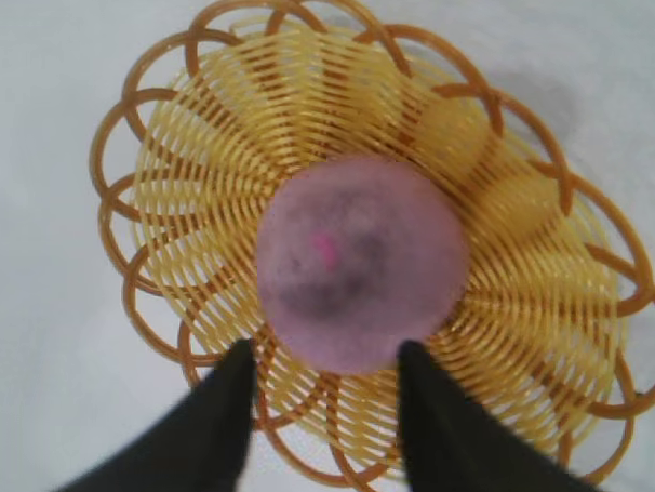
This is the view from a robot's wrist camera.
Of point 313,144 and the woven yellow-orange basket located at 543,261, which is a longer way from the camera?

Point 313,144

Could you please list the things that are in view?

A woven basket, a rounded pinkish object, a pale surface and two dark gripper fingertips.

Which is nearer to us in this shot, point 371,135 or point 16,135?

Point 371,135

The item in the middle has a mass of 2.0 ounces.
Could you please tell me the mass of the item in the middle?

Its mass is 2.0 ounces.

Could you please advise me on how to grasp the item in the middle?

Gently, from both sides.

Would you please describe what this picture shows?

A rounded pinkish-purple object sits in a yellow woven basket with a looped orange-brown rim on a pale surface, with two blurry dark gripper fingers in the foreground.

